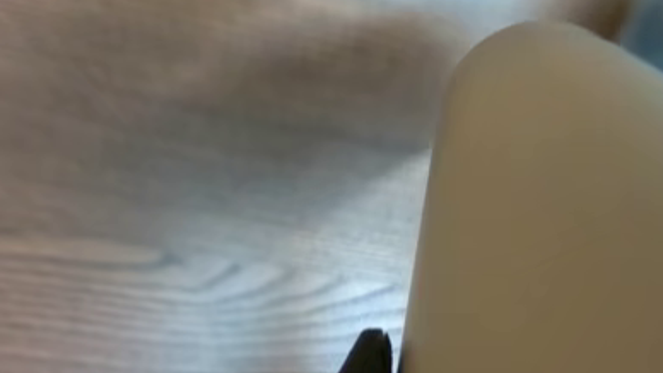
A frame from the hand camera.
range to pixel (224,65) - 12 inches
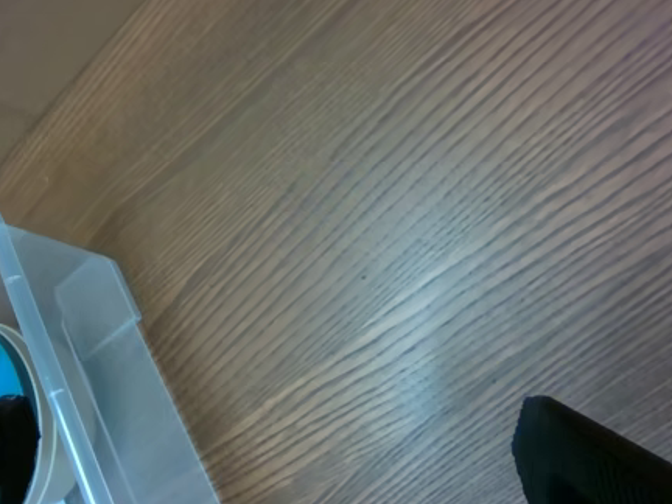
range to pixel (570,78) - 14 inches
